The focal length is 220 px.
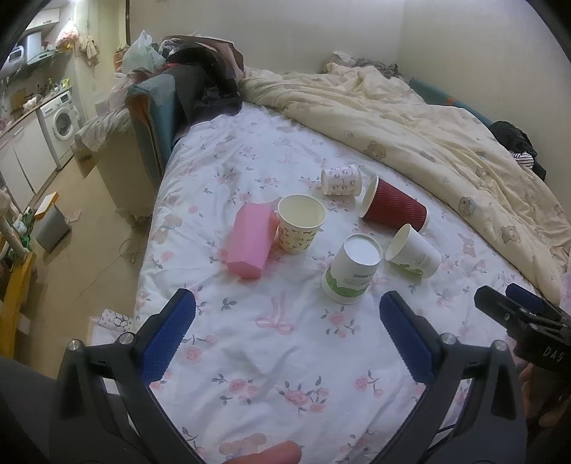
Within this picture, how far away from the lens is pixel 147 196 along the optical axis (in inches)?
29.77

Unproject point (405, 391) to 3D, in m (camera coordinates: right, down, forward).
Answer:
(0.147, 0.201, 0.187)

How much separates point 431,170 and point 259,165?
1.401 feet

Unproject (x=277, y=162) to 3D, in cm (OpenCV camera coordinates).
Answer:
(-2.3, -15.7, 50.8)

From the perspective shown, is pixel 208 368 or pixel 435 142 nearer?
pixel 208 368

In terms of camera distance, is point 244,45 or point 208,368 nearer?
point 208,368

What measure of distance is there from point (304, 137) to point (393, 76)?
128.9cm

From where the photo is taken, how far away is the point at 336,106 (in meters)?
0.635

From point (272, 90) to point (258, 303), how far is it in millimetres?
804

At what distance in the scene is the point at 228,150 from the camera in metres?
0.516

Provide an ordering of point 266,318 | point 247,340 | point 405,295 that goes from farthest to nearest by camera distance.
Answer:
point 405,295 > point 266,318 > point 247,340

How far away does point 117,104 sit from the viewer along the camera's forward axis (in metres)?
0.533

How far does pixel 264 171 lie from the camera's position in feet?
1.577

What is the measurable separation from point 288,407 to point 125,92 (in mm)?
988

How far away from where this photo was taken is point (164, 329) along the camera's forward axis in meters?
0.073

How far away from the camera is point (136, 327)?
21.9cm

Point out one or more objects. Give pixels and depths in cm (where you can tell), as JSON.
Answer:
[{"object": "patterned cream cup", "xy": [300, 223], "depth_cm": 29.8}, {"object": "rumpled cream duvet", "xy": [429, 124], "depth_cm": 69.6}, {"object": "white-and-green cup", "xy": [414, 256], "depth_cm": 29.6}, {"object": "pink box", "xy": [251, 240], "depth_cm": 28.6}, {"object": "red ribbed cup", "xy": [393, 208], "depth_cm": 36.0}, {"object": "green band", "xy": [348, 290]}]

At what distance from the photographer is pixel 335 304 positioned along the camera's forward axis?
289 mm
